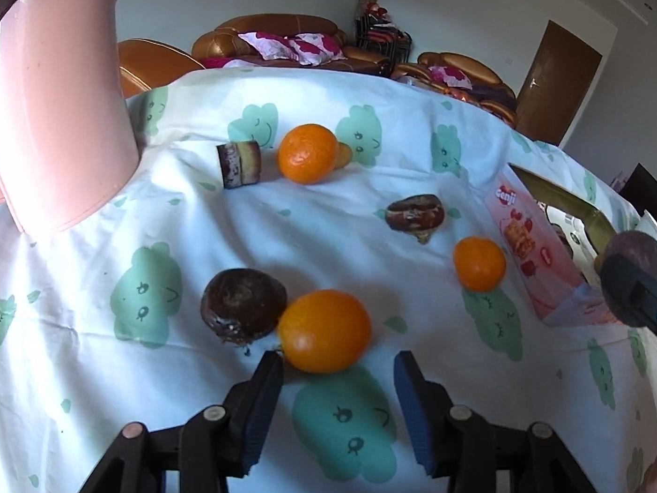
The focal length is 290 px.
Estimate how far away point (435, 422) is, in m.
0.071
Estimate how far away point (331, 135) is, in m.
0.190
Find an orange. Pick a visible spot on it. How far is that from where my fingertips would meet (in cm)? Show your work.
Where the fingertips would meet: pixel (336, 361), depth: about 13.1 cm
Orange: pixel (325, 328), depth: about 11.0 cm
Forward = object depth - fingertip depth = 11.0 - 13.1 = -2.1 cm
Right of the fingertips: about -0.4 cm
Down from the fingertips: about -1.8 cm
Straight-line distance = sqrt(forward^2 + right^2 + down^2) = sqrt((-2.1)^2 + (-0.4)^2 + (-1.8)^2) = 2.8 cm
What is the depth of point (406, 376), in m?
0.095
